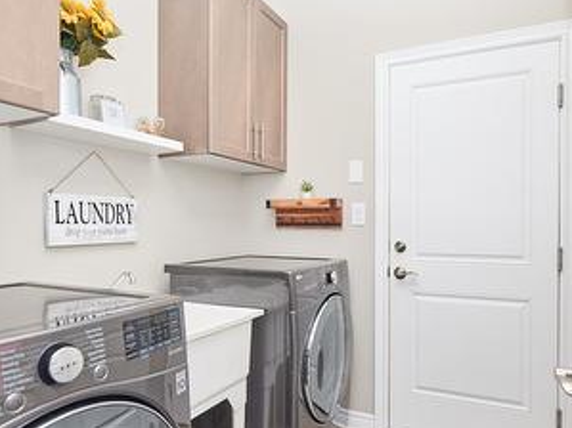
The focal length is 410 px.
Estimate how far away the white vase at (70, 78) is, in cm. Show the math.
Edge pixels: (69, 50), (70, 115)
Real size: about 23.0 cm
Size in the image = sqrt((70 - 69)^2 + (115 - 50)^2) = 65 px
Distance = focal length * real size / size in the image = 410 * 23.0 / 65 = 145.1 cm
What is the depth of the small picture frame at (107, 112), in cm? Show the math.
Edge pixels: (89, 110), (125, 110)
Real size: about 14.2 cm
Size in the image = 125 - 89 = 36 px
Distance = focal length * real size / size in the image = 410 * 14.2 / 36 = 161.7 cm
